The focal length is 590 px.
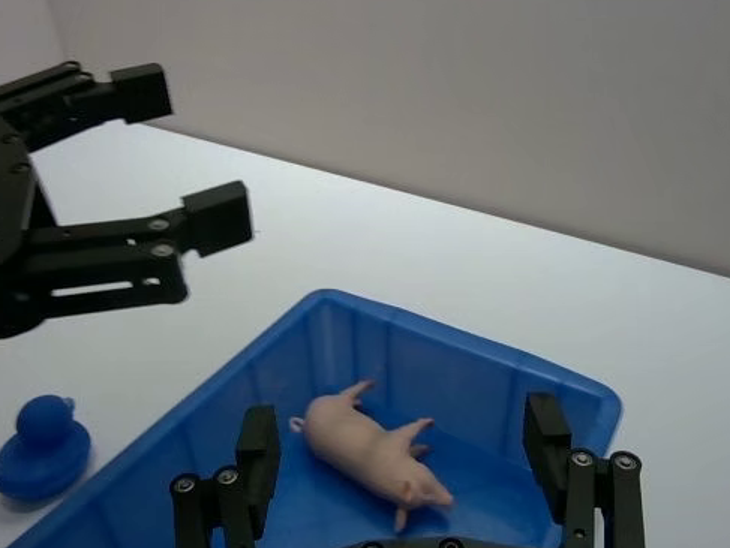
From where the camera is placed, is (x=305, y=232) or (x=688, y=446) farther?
(x=305, y=232)

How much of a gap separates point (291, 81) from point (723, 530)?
539 mm

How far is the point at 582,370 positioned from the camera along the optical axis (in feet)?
1.274

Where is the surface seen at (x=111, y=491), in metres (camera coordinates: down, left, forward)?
(0.090, 0.104, 0.247)

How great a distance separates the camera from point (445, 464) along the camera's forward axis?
32.7cm

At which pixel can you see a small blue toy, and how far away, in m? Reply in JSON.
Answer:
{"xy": [44, 449], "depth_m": 0.314}

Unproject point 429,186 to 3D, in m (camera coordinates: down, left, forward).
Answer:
(-0.089, -0.066, 0.599)

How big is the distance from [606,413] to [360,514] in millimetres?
132

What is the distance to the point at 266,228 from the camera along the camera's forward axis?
1.811ft

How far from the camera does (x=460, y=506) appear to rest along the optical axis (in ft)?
1.002

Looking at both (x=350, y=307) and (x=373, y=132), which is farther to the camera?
(x=373, y=132)

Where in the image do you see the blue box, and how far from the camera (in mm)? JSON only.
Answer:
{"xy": [462, 340], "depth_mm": 310}

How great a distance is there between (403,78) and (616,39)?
7.58 inches

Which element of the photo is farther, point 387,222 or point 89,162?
point 89,162

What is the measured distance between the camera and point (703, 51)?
1.341ft

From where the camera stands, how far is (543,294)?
0.458 metres

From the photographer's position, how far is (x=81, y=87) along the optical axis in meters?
0.203

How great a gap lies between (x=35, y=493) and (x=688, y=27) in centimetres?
50.3

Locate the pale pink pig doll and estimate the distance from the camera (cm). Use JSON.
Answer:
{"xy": [373, 452], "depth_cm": 30.2}

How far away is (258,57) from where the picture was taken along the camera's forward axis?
0.632 m
